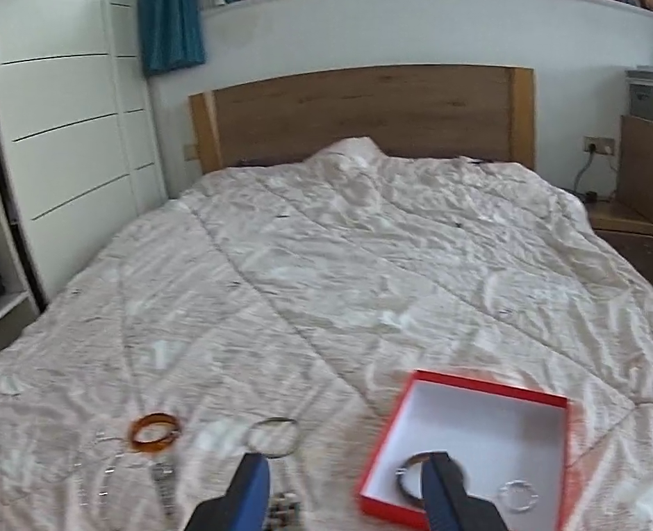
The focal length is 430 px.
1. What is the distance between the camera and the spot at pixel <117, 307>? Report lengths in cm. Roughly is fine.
92 centimeters
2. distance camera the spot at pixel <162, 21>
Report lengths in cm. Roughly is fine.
175 centimeters
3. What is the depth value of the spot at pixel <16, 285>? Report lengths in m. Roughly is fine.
1.27 meters
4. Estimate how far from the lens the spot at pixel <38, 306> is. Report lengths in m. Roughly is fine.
1.33 meters
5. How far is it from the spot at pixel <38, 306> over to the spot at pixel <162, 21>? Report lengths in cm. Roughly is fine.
143 centimeters
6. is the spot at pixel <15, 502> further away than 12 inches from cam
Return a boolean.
true
